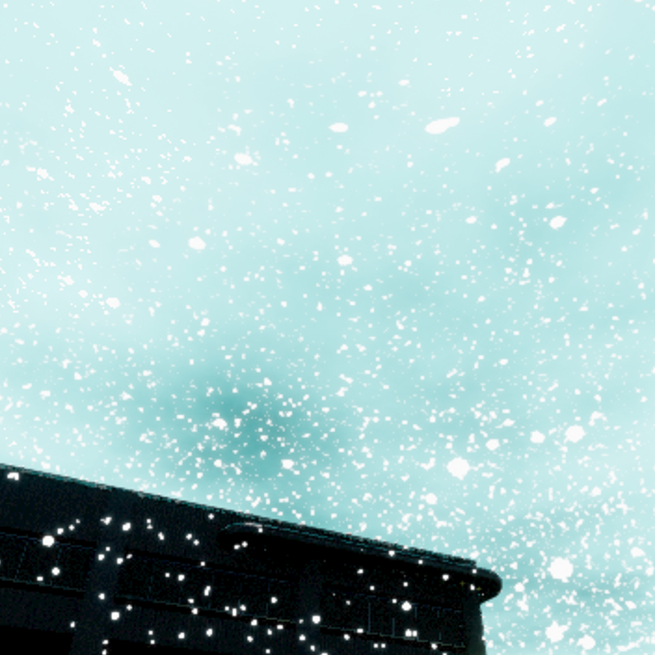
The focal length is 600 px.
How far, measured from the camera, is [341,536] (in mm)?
25420

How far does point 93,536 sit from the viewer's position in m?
21.2

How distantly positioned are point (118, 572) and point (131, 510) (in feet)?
8.03

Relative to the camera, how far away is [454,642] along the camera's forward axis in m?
24.4

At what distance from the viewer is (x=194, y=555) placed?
73.1ft

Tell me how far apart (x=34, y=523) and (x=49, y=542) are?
42.8 feet

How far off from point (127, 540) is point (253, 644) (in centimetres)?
623

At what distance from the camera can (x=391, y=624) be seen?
23.8 metres

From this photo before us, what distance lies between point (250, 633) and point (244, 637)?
26cm

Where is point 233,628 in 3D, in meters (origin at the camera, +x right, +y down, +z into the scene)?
(-3.59, 11.63, 21.04)

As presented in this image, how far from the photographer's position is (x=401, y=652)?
23.0 m

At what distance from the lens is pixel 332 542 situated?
929 inches

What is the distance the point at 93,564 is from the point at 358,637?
10.8 m

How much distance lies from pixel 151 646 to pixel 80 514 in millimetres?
5586

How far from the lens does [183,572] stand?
858 inches

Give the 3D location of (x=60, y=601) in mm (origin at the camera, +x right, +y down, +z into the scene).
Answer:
(-9287, 9744, 19358)

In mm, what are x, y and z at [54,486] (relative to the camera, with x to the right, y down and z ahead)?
(-10407, 6354, 21915)

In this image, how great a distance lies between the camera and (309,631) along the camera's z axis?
21887 millimetres
